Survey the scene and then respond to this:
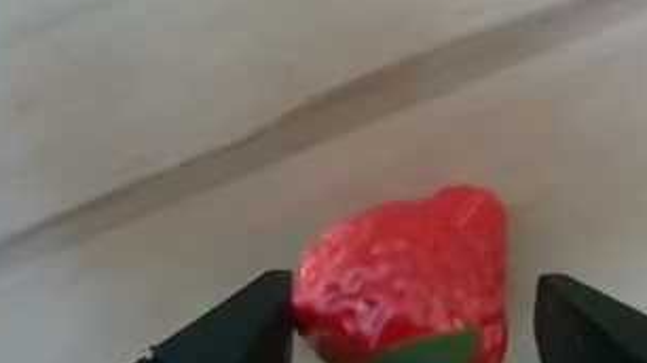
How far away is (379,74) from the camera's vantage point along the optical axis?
0.344 ft

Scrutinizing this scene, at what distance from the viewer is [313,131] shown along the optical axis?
107 mm

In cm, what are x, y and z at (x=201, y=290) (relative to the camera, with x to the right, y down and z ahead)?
(-2.0, 1.8, 11.5)

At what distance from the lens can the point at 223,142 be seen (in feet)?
0.355

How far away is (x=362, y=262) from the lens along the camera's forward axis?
0.092m

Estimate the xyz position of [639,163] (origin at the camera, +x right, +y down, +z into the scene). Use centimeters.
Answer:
(5.1, -0.3, 10.7)

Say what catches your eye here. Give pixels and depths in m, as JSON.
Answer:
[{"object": "red strawberry", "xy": [409, 292], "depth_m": 0.089}]

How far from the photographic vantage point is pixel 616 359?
3.10 inches

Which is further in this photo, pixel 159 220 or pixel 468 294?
pixel 159 220

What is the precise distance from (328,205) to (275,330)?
2.8cm

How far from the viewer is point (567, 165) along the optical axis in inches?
4.24

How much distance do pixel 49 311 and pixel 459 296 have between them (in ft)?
0.228

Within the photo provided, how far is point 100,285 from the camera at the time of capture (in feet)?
0.378

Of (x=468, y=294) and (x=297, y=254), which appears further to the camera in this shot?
(x=297, y=254)

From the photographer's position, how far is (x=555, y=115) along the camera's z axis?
106 mm

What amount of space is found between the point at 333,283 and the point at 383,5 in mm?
42
